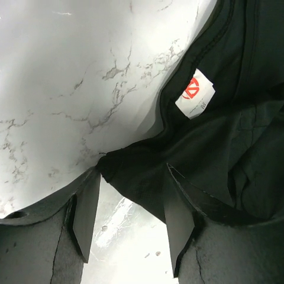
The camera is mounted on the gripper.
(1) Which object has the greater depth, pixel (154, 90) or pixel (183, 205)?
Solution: pixel (154, 90)
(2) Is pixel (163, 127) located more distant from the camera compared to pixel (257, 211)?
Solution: no
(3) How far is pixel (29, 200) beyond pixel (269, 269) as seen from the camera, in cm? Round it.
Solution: 9 centimeters
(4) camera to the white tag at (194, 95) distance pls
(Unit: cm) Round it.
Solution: 16 centimeters
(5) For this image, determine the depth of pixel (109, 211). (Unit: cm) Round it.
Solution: 17 centimeters
